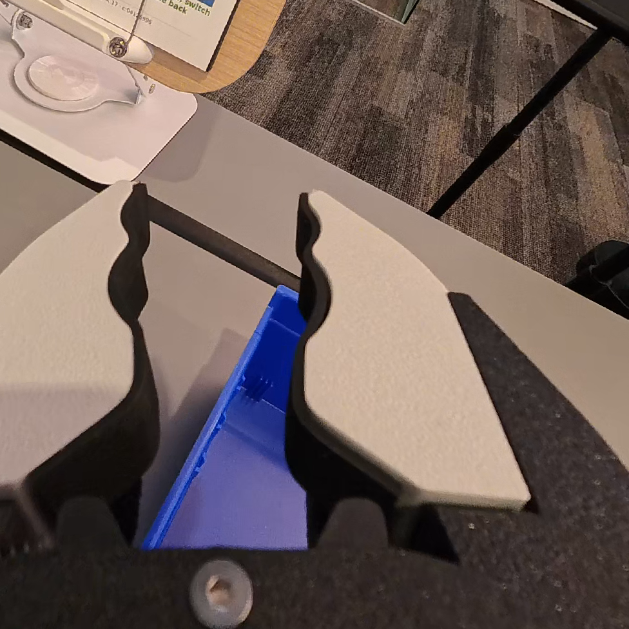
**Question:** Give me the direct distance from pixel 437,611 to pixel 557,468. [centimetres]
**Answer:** approximately 2.8 cm

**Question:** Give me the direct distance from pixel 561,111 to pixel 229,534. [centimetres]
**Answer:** approximately 282.5 cm

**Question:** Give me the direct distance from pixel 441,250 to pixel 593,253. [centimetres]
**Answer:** approximately 158.1 cm

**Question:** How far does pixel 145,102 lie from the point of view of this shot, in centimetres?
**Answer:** approximately 45.2 cm

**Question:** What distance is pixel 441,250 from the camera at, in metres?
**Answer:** approximately 0.533 m

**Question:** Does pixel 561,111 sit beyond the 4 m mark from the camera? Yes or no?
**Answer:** no

